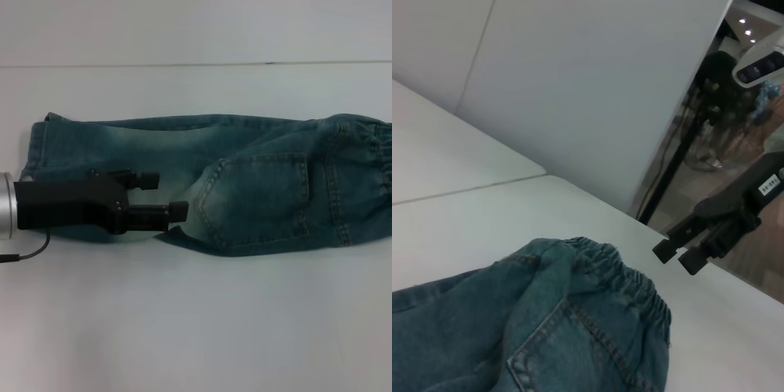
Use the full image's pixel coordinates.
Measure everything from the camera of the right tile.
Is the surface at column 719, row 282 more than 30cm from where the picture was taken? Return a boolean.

True

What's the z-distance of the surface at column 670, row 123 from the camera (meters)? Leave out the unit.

0.828

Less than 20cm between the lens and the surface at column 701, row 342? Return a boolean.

False

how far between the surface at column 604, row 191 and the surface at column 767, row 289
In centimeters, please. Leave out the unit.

234.3

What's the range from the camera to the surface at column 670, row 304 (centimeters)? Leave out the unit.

59.0

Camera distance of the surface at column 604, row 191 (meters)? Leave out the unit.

0.877

